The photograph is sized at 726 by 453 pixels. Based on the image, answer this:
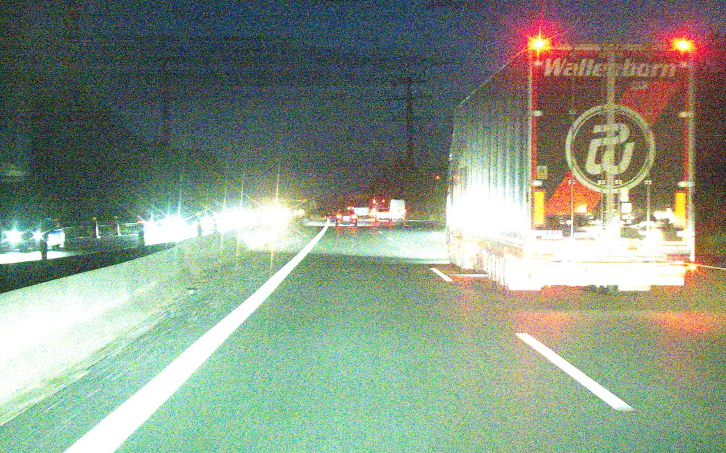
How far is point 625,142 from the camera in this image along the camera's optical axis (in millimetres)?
19056

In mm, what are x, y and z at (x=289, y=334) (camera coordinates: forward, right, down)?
(16512, -913, 1323)

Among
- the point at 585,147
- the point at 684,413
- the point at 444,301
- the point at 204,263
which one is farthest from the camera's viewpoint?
the point at 204,263

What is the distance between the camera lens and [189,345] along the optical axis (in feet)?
49.1

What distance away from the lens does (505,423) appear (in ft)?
31.7

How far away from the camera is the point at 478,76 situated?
1905cm

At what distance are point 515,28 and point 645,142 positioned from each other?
245 centimetres

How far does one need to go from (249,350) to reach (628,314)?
7397mm

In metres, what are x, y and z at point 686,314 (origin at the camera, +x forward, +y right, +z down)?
(19.81, 4.79, 1.30)

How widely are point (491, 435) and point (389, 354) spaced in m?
5.09

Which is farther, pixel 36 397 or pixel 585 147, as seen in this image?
pixel 585 147

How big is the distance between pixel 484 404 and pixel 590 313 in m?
9.51

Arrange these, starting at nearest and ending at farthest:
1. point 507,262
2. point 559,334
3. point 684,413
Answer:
point 684,413 < point 559,334 < point 507,262

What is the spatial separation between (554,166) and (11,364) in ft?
32.9

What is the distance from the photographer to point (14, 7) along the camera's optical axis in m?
13.9

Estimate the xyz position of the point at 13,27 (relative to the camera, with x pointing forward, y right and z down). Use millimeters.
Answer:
(13888, -3628, -2057)

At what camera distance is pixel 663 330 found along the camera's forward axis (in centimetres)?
1751

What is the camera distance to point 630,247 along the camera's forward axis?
1901 cm

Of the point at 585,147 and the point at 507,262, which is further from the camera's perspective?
the point at 507,262

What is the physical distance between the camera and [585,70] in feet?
62.3

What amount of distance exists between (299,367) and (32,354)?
8.72 feet

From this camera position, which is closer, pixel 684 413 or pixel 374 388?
pixel 684 413

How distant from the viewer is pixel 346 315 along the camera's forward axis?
19.5m
